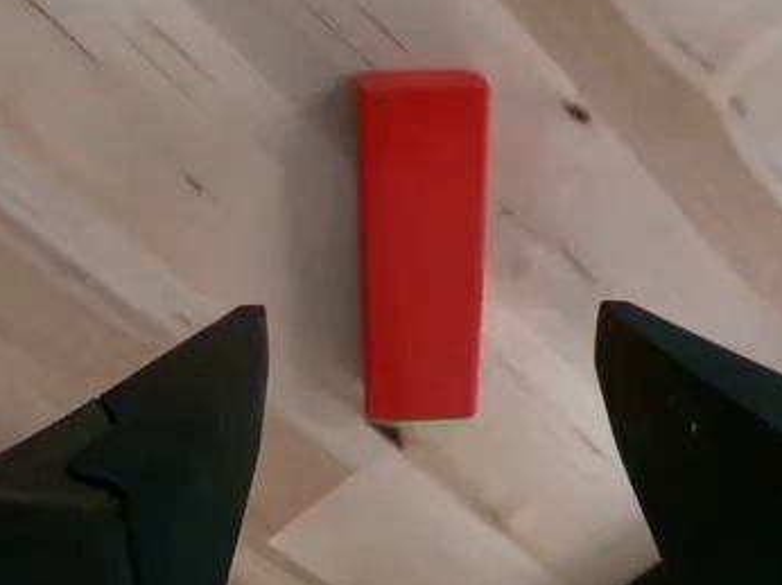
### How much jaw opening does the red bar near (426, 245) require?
2.5 centimeters

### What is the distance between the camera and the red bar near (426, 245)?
14.6 centimeters

